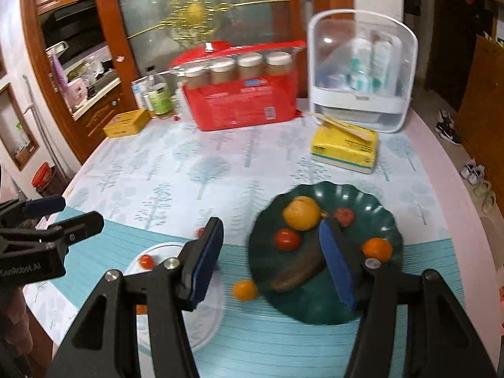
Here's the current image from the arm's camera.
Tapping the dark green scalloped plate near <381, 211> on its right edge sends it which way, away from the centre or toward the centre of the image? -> toward the centre
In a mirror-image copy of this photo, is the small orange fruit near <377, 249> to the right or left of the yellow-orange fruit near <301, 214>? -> left
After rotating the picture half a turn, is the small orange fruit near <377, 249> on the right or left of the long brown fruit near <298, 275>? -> left
